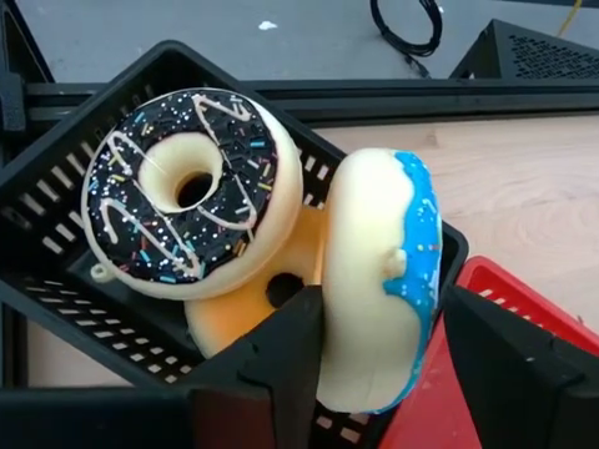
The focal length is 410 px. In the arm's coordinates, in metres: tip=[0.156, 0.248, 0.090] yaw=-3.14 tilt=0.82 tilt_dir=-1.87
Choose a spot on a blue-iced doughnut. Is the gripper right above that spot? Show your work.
Blue-iced doughnut: pixel (379, 281)
Where the gripper would land: (382, 299)
Gap right in the image ≈ -0.009 m
Gap up in the image ≈ -0.001 m
Image right, in the arm's axes = (cos(yaw), sin(yaw)) = (cos(-3.14), sin(-3.14)) = (-1.000, -0.002)
Image up, in the arm's axes = (-sin(yaw), cos(yaw)) = (0.002, -1.000)
Move = gap right × image right + gap up × image up = -0.009 × (-1.000, -0.002) + (-0.001) × (0.002, -1.000) = (0.009, 0.001) m
New position = tip + move = (0.156, 0.248) + (0.009, 0.001) = (0.165, 0.249) m
Distance to move = √(0.009² + 0.001²) = 0.009 m
Lined up (within 0.02 m)? 0.009 < 0.02, so yes
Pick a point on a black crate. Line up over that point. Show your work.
Black crate: pixel (30, 237)
Where the gripper would land: (382, 299)
Gap right in the image ≈ -0.114 m
Gap up in the image ≈ 0.031 m
Image right, in the arm's axes = (cos(yaw), sin(yaw)) = (cos(-3.14), sin(-3.14)) = (-1.000, -0.002)
Image up, in the arm's axes = (-sin(yaw), cos(yaw)) = (0.002, -1.000)
Move = gap right × image right + gap up × image up = -0.114 × (-1.000, -0.002) + 0.031 × (0.002, -1.000) = (0.114, -0.031) m
New position = tip + move = (0.156, 0.248) + (0.114, -0.031) = (0.270, 0.217) m
Distance to move = √(0.114² + (-0.031)²) = 0.118 m
Already lined up (within 0.02 m)? 0.118 ≥ 0.02, so no
